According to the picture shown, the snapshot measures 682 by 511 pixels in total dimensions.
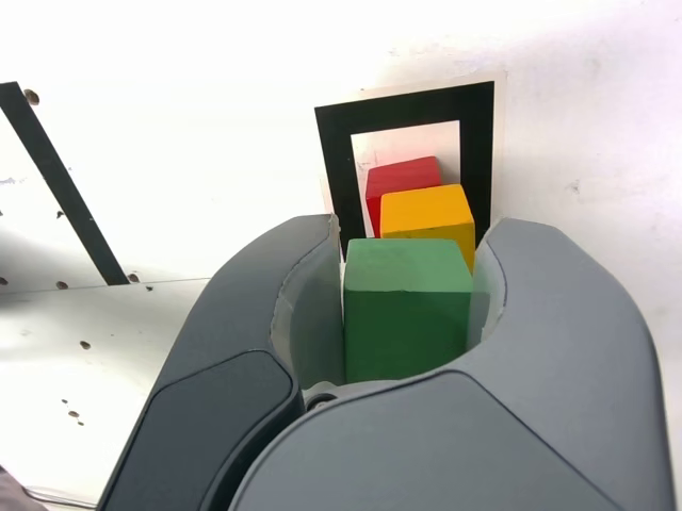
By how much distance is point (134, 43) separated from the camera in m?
0.225

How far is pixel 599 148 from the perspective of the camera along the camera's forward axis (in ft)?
0.758

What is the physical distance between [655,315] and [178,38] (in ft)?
1.157

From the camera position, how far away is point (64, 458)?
484 mm

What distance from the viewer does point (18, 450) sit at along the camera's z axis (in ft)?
1.592

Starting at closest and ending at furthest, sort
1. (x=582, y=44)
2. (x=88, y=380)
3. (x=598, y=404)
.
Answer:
(x=598, y=404)
(x=582, y=44)
(x=88, y=380)

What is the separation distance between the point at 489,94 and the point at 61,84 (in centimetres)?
24.5

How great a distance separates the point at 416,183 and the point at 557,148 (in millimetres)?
88

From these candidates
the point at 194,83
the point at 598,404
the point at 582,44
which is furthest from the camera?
the point at 194,83

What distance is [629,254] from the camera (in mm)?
265

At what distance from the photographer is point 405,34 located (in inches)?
8.27

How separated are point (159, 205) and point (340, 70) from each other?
0.150 m

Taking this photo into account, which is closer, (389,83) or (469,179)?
(389,83)

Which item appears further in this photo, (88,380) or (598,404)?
(88,380)

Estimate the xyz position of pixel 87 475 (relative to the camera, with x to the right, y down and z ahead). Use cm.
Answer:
(-30.4, 26.7, 50.2)

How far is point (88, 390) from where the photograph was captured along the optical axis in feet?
1.327

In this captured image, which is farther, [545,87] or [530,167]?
[530,167]

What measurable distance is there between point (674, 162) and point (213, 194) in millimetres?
273

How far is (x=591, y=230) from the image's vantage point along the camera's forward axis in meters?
0.258

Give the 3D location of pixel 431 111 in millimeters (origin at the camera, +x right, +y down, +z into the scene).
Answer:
(52, -80, 229)

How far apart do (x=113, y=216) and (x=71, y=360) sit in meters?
0.178

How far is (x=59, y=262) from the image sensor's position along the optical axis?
0.317 m

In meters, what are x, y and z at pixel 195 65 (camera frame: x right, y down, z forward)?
(-0.079, -0.105, 0.228)
